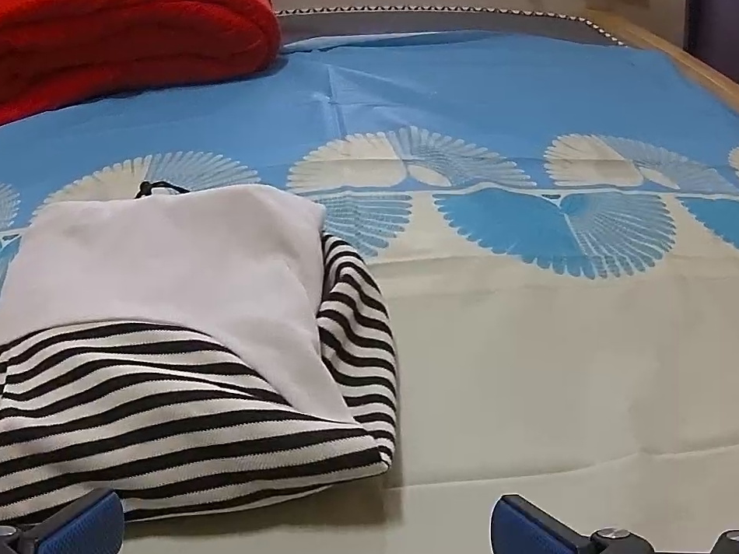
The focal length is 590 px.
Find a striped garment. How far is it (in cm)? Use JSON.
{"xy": [151, 412], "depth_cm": 28.1}
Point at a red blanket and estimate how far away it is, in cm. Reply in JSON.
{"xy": [181, 12], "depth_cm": 77.4}
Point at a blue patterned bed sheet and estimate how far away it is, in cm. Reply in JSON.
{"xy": [562, 156], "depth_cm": 60.7}
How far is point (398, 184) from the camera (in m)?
0.568
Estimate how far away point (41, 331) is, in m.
0.319
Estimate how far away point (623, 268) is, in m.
0.443
